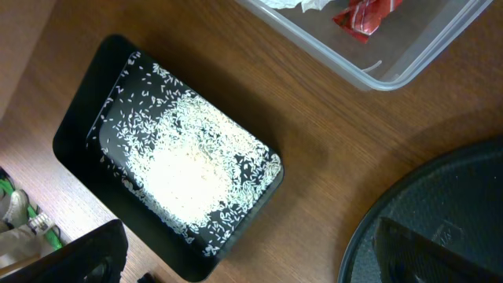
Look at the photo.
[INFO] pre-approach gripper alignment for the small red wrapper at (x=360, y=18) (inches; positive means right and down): 4, -3
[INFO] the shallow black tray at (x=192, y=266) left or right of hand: left
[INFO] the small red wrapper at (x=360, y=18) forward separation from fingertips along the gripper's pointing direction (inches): 8
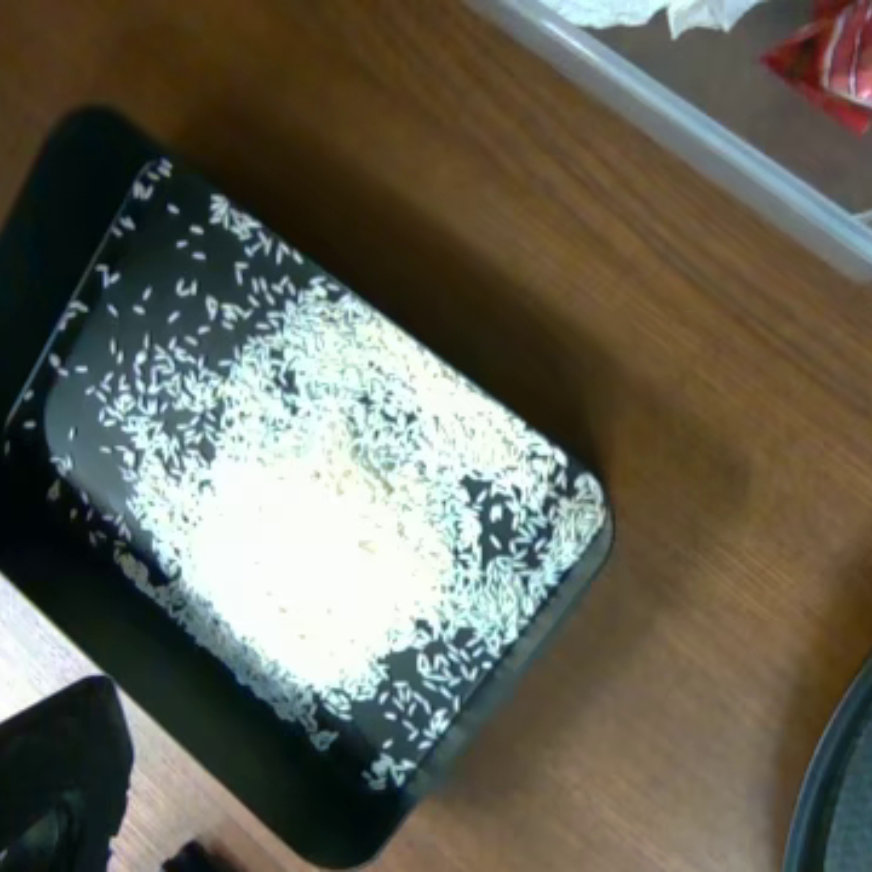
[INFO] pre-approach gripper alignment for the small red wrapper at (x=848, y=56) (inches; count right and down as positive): 4, -3
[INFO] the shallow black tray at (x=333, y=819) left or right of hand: left
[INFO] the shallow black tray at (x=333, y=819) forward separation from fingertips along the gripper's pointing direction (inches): 6
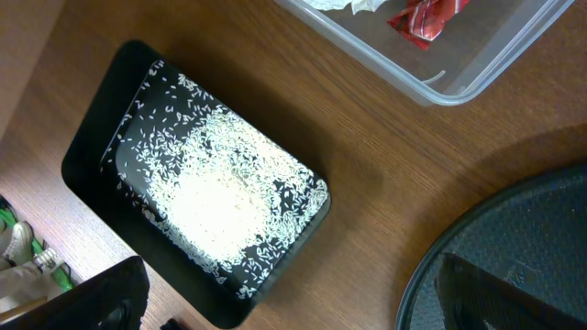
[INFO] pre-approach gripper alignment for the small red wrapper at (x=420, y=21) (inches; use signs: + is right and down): 4, -3
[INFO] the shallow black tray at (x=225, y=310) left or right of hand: left
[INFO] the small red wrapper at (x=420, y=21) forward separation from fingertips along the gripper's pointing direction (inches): 8
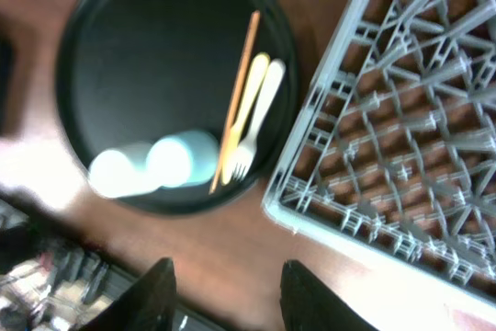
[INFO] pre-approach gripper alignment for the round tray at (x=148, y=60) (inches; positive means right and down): -5, -1
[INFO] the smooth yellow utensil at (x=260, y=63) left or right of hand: right
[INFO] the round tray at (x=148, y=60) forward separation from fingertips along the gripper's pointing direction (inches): 15
